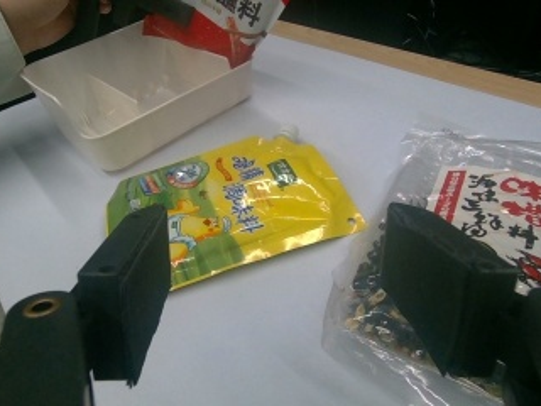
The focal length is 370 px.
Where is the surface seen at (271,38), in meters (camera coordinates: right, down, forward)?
(0.001, -0.272, 0.605)

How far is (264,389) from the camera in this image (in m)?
0.217

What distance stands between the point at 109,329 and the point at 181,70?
1.592 ft

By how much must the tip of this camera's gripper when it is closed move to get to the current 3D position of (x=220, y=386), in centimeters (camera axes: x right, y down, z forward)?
(-3.1, 10.5, 10.8)

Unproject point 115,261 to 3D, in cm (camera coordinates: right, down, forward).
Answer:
(-2.9, 1.1, 6.8)

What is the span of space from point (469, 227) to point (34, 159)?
1.451 feet

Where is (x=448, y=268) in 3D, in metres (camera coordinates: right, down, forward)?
(0.035, 0.013, 0.074)

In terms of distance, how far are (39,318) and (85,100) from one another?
446 mm

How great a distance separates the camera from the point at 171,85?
1.653ft

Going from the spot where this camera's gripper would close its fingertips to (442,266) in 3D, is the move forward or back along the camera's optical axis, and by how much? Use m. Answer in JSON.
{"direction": "back", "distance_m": 0.037}

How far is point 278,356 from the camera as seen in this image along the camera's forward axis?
0.231 meters

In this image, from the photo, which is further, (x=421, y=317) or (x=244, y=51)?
(x=244, y=51)

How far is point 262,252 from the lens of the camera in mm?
277

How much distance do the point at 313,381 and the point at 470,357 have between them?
16.6 cm

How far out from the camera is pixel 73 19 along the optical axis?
16.04 inches

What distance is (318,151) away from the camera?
0.348 meters

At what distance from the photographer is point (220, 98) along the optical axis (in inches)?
16.71

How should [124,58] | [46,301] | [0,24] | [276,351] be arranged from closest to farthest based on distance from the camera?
1. [46,301]
2. [276,351]
3. [0,24]
4. [124,58]

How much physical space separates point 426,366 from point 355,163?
0.655 feet

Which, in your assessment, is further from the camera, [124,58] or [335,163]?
[124,58]

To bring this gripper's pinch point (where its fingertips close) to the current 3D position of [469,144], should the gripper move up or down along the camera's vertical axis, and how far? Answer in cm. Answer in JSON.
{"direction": "up", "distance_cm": 5.8}

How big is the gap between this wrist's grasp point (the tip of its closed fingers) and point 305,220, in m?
0.184

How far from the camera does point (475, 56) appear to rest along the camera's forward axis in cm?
188.3

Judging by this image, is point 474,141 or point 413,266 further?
point 474,141

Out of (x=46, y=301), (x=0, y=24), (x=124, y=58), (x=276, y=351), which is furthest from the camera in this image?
(x=124, y=58)

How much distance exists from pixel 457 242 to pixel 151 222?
67mm

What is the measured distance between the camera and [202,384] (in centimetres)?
22.1
